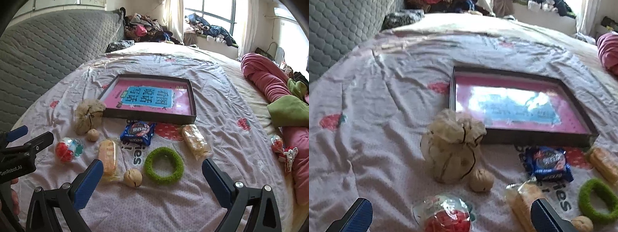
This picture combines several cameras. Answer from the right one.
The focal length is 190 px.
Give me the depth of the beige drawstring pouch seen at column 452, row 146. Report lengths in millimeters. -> 249 millimeters
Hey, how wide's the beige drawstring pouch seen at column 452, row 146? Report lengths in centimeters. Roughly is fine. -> 8 centimeters
